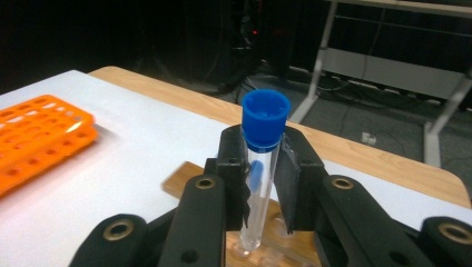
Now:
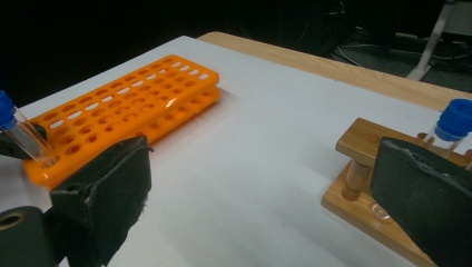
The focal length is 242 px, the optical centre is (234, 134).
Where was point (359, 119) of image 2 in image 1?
[186, 162]
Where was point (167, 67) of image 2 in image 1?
[38, 108]
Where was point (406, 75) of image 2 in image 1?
[300, 103]
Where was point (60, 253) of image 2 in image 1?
on the gripper
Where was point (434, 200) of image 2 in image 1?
on the gripper
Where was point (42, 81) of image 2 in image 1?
out of view
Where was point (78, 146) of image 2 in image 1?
out of view
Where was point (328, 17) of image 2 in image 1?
[236, 51]
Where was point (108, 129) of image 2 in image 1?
out of view
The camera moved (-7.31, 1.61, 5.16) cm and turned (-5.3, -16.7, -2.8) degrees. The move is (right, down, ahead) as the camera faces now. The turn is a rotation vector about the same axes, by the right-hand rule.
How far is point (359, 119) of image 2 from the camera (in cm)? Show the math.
Match in image 1: (186, 162)
Lens distortion: small
With the camera's turn undone = (186, 162) rotated by (5.3, 16.7, 2.8) degrees = (257, 138)
Shift in x = 257 - 359 = -102 px
Pixels from centre = 257 - 234 = 23 px
Depth = (focal length × move right - pixels from centre × move ahead) / shift = (242 × (-7.31) - 23 × 5.16) / (-102) = (-1769.02 - 118.68) / (-102) = -1887.7 / (-102) = 18.5 cm
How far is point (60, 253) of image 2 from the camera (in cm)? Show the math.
Match in image 1: it moves with the camera, so can't triangulate
Estimated depth ≈ 5.7 cm
